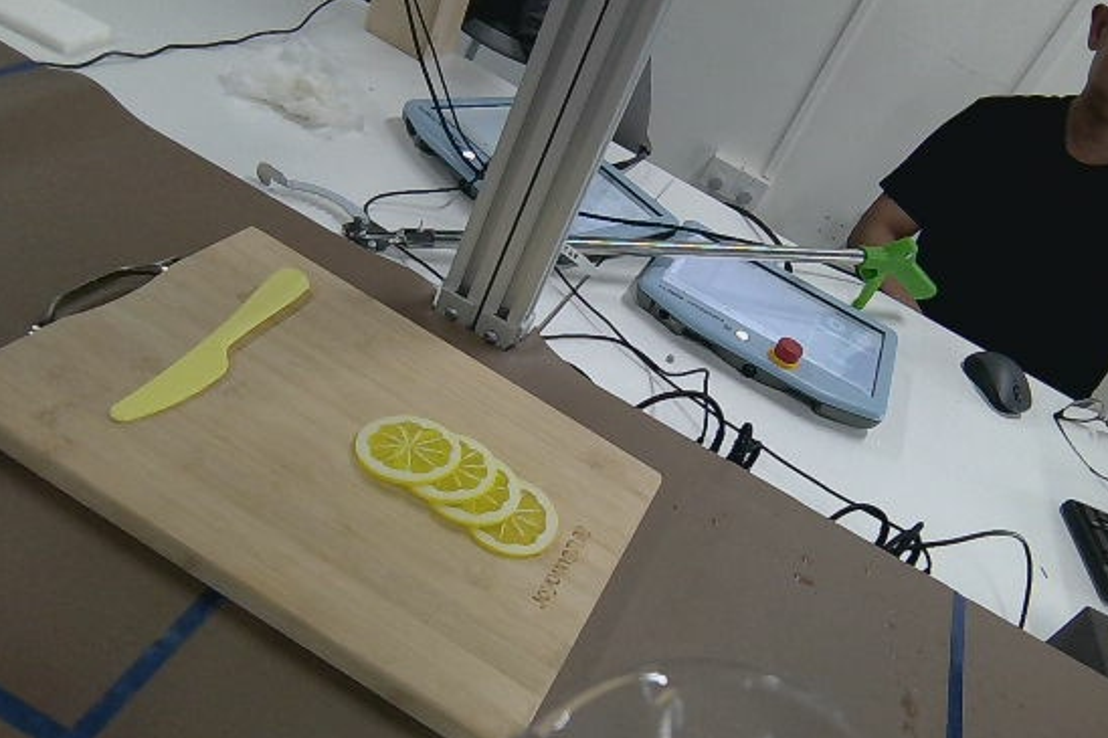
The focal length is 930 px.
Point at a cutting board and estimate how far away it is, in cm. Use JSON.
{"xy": [239, 482], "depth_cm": 47.8}
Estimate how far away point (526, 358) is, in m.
0.665
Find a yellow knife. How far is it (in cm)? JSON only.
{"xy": [205, 364], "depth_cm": 52.3}
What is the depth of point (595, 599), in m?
0.515
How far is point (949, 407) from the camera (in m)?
1.128
